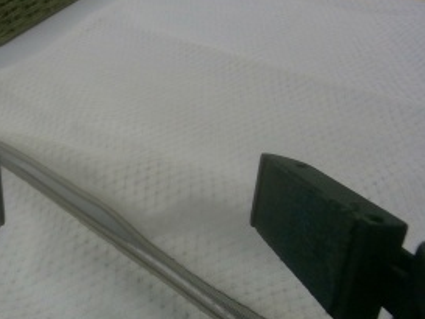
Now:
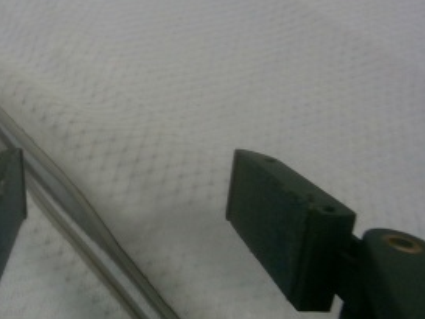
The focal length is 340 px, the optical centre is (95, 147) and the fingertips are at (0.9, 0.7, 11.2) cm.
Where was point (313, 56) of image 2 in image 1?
[268, 91]
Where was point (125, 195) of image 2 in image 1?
[144, 201]
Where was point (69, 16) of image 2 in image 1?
[79, 100]
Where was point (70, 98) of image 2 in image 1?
[91, 150]
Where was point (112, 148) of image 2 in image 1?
[128, 173]
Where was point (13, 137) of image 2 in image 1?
[55, 182]
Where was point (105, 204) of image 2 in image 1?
[130, 211]
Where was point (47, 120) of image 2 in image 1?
[79, 165]
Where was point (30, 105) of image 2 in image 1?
[64, 158]
